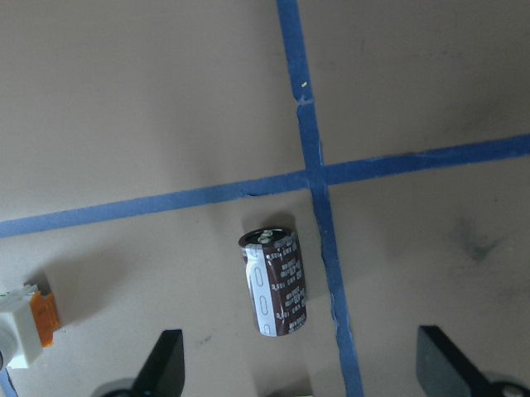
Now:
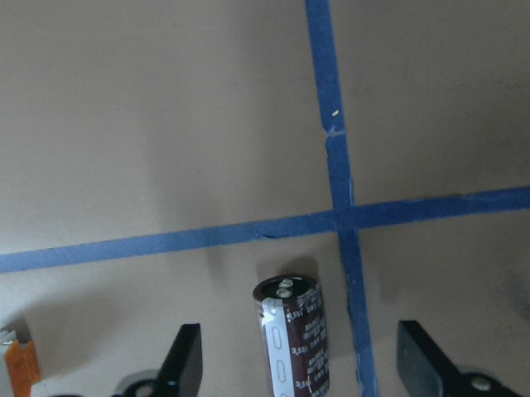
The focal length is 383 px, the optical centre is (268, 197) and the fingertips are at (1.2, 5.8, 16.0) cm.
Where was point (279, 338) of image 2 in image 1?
[260, 277]
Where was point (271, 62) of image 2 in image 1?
[247, 41]
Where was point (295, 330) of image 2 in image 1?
[273, 269]
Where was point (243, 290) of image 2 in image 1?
[231, 241]
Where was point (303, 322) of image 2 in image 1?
[280, 262]
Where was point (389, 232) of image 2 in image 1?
[354, 188]
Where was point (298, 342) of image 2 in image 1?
[276, 280]
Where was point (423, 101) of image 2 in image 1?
[379, 71]
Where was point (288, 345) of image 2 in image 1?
[268, 282]
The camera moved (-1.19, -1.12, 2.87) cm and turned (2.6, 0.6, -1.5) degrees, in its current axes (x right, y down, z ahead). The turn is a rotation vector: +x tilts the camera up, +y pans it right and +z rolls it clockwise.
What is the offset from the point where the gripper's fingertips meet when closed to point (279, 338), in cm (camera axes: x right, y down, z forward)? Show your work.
Match in image 1: (260, 277)
Lens distortion: small
With the camera's turn undone = (260, 277) rotated by (-2.6, -0.6, 1.5) degrees = (254, 295)
Parallax in y = 295 − 338 = -43 px
Pixels from centre = 295 − 197 = 98 px
Depth = (focal length × move down − pixels from centre × move ahead) / parallax = (383 × (-1.12) − 98 × 2.87) / (-43) = (-428.96 − 281.26) / (-43) = -710.22 / (-43) = 16.5 cm
Right of the camera = (x − centre x) × depth / focal length = (279 − 268) × 16.5 / 383 = 0.5 cm
Down from the camera = (y − centre y) × depth / focal length = (338 − 197) × 16.5 / 383 = 6.1 cm
From the fingertips = (right, down, depth) − fingertips = (0.5, 6.1, 16.5) − (1.2, 5.8, 16.0) = (-0.7, 0.3, 0.5) cm
Would closing now pinch that exact spot? yes
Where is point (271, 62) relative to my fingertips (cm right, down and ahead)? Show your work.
Match in image 1: (247, 41)
Lens distortion: small
With the camera's turn undone = (247, 41) rotated by (-2.6, -0.6, 1.5) degrees = (247, 60)
Parallax in x = 247 − 271 = -24 px
Pixels from centre = 247 − 268 = -21 px
Depth = (focal length × move right − pixels from centre × move ahead) / parallax = (383 × (-1.19) − (-21) × 2.87) / (-24) = (-455.77 − (-60.27)) / (-24) = -395.5 / (-24) = 16.5 cm
Right of the camera = (x − centre x) × depth / focal length = (271 − 268) × 16.5 / 383 = 0.1 cm
Down from the camera = (y − centre y) × depth / focal length = (62 − 197) × 16.5 / 383 = -5.8 cm
From the fingertips = (right, down, depth) − fingertips = (0.1, -5.8, 16.5) − (1.2, 5.8, 16.0) = (-1.1, -11.6, 0.5) cm
Would closing now pinch that exact spot? no
